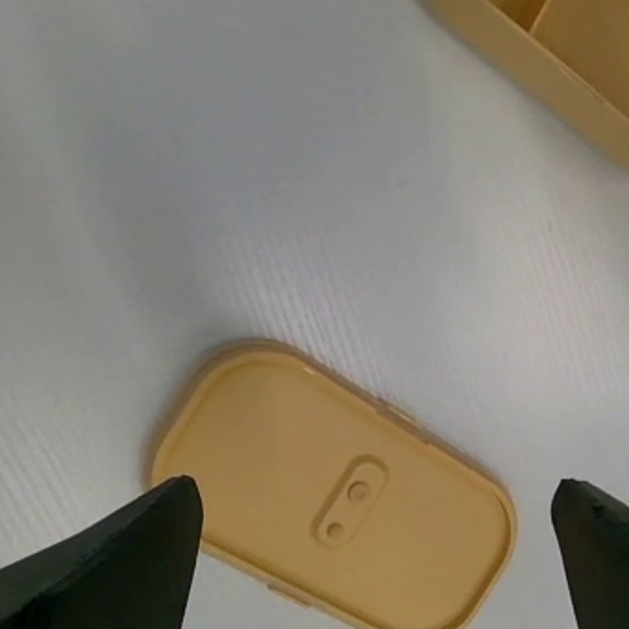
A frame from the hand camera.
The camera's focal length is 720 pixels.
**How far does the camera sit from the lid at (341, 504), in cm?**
Seen from the camera, the lid at (341, 504) lies at a depth of 34.1 cm.

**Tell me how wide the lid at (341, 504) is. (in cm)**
The span of the lid at (341, 504) from edge to edge is 9.9 cm.

